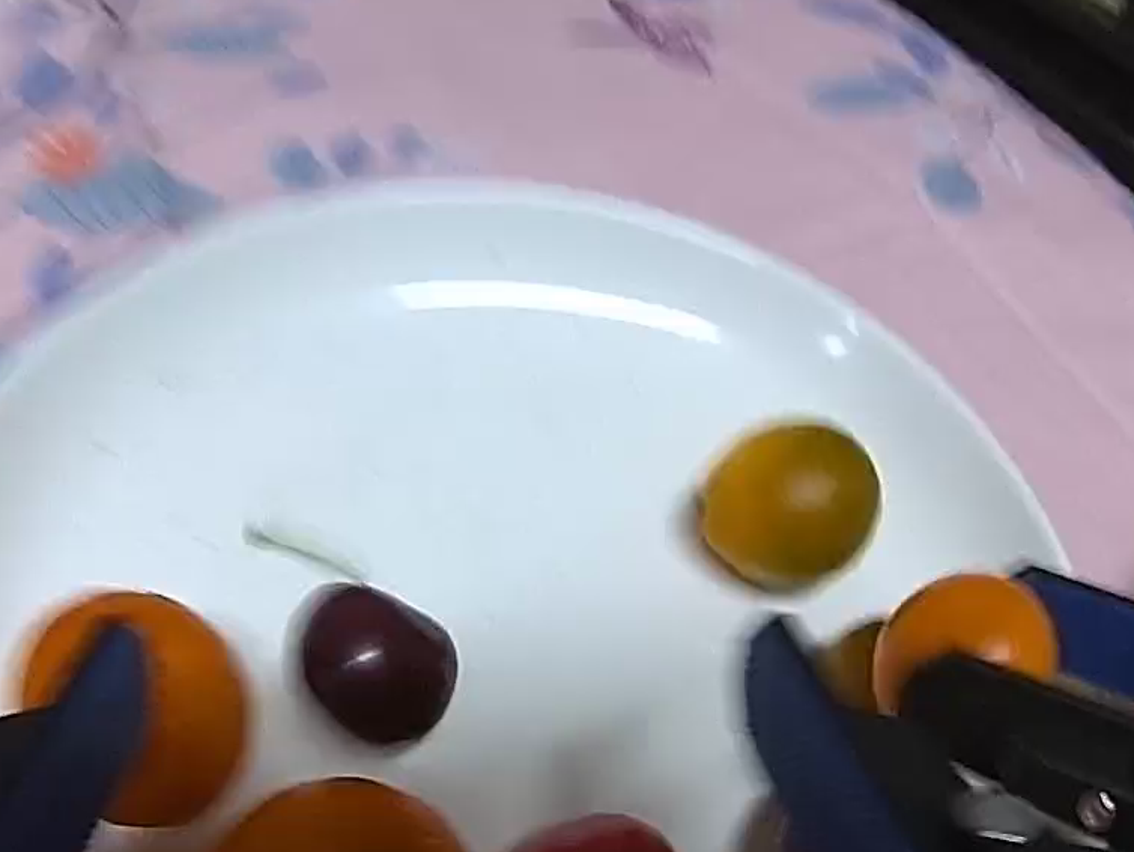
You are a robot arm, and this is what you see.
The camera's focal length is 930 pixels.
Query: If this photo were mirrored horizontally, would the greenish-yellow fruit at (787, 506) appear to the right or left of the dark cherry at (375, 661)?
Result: left
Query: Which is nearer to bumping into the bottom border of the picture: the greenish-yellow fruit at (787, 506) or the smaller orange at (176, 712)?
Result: the smaller orange
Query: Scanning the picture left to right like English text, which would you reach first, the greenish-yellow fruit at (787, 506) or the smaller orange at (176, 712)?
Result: the smaller orange
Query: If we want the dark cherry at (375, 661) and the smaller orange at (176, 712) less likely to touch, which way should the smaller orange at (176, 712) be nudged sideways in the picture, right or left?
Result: left
